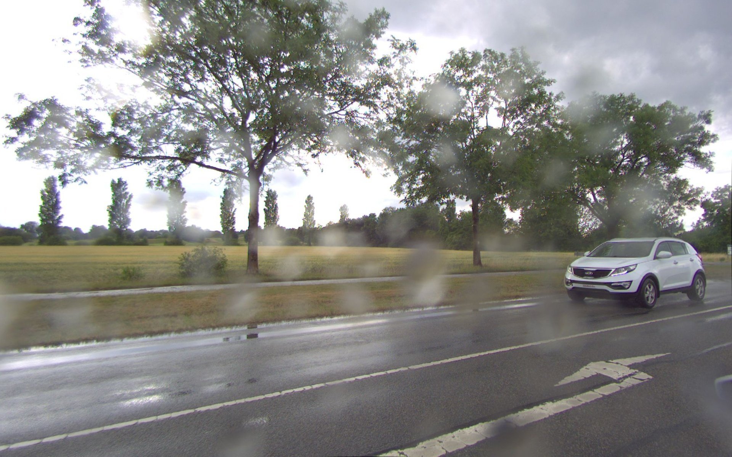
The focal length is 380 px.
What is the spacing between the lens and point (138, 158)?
1237 cm

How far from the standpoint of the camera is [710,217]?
69.3 m

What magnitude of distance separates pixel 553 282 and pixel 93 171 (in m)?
17.9

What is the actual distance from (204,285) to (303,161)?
34.4 ft

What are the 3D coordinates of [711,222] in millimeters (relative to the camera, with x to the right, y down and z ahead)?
(65083, -1690, 71380)

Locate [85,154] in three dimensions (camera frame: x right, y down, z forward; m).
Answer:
(-10.38, -2.72, 13.78)

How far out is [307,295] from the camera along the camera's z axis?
10.2 meters

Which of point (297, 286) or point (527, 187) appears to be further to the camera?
point (527, 187)

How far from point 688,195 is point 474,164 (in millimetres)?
23640

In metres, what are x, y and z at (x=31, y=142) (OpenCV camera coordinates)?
(-9.32, -2.37, 10.38)

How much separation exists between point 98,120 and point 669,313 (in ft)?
53.9

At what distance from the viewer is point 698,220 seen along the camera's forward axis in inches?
2606

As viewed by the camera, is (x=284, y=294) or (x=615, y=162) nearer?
(x=284, y=294)

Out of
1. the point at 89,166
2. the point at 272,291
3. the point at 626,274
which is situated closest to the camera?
the point at 626,274

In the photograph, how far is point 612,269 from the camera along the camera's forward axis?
30.4 ft

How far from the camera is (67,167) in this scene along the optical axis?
13645mm

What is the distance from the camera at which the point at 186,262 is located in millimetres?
15726

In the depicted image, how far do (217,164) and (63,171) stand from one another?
528cm

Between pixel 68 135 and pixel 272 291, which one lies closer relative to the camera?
pixel 272 291

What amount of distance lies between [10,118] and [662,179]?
4062 cm

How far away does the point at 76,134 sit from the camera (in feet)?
36.8

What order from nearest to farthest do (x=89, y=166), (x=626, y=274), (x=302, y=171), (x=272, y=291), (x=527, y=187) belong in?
(x=626, y=274) → (x=272, y=291) → (x=89, y=166) → (x=527, y=187) → (x=302, y=171)

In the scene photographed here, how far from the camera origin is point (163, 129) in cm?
1365
